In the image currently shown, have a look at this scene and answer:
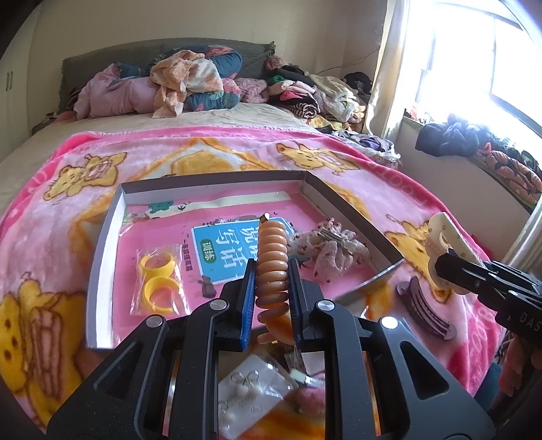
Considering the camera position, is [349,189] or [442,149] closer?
[349,189]

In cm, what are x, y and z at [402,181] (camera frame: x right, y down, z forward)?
(35.3, -9.2, 47.4)

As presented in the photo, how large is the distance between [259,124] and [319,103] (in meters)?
0.973

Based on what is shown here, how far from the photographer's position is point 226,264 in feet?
0.672

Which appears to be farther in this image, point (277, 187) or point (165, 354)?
point (277, 187)

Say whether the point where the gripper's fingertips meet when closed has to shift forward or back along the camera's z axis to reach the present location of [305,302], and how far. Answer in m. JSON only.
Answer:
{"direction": "back", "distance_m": 0.048}

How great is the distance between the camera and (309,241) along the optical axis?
228mm

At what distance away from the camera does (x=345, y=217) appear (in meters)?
0.282

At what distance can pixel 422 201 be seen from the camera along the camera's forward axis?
0.422 meters

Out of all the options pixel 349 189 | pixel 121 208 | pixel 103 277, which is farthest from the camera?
pixel 349 189

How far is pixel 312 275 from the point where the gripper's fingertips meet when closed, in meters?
0.097

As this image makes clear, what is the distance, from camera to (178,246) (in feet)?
0.651

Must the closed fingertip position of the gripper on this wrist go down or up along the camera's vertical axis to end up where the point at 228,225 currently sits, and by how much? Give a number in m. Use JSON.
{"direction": "up", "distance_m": 0.023}

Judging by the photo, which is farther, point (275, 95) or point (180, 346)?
point (275, 95)

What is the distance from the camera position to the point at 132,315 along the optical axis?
136 millimetres

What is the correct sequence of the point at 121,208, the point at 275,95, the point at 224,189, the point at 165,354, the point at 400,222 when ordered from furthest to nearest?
1. the point at 275,95
2. the point at 400,222
3. the point at 224,189
4. the point at 121,208
5. the point at 165,354

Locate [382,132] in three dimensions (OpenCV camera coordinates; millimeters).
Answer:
(984, -729, 1533)

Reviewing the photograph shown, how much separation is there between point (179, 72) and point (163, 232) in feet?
3.341

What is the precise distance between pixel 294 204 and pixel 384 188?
0.276 meters

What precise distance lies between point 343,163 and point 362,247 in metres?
0.380

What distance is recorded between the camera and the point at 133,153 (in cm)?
39.3

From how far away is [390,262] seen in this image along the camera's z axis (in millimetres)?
212

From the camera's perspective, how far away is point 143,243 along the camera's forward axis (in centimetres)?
20.4

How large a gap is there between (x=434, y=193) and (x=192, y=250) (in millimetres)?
1710

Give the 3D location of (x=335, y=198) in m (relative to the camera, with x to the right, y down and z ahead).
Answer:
(0.097, -0.025, 0.302)

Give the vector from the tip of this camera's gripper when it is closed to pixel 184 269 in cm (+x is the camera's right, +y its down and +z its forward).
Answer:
(-8.5, 1.9, 5.9)

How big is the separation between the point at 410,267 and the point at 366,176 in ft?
1.023
